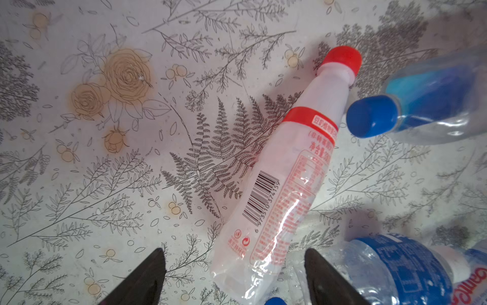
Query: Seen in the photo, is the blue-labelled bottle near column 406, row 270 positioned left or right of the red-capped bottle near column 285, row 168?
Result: right
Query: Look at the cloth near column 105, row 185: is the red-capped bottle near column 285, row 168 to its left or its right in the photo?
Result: right
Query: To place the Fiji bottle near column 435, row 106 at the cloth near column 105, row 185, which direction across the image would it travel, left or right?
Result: left
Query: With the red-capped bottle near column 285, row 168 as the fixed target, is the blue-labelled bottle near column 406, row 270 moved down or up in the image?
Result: up
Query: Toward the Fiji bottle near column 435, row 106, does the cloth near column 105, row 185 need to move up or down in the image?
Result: up
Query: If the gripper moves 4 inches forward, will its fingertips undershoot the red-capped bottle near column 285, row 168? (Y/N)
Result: N
